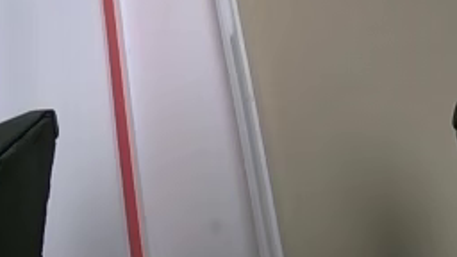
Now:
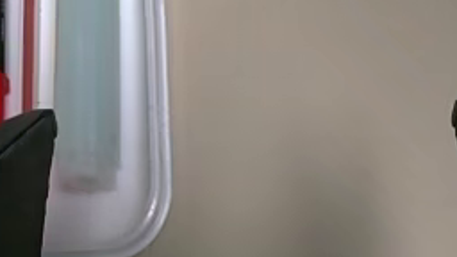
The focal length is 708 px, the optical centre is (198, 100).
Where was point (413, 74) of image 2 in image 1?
out of view
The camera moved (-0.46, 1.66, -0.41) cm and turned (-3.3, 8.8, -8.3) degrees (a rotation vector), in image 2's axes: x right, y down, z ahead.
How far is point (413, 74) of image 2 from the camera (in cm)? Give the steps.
Match in image 1: out of view, so can't triangulate
Depth by eye: about 20.3 cm
